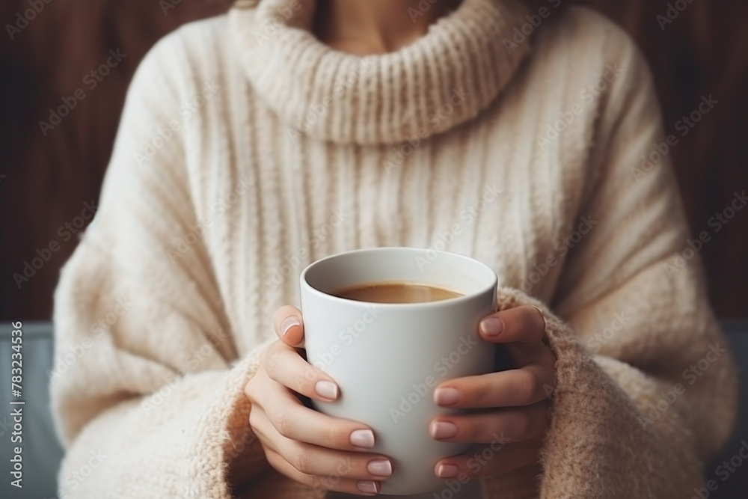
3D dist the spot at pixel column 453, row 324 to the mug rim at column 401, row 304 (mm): 27
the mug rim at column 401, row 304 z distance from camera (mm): 382
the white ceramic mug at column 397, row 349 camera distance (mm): 389
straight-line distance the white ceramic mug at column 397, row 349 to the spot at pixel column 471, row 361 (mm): 40
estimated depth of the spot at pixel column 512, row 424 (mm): 438
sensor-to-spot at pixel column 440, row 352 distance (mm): 393
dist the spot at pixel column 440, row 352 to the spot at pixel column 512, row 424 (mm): 72
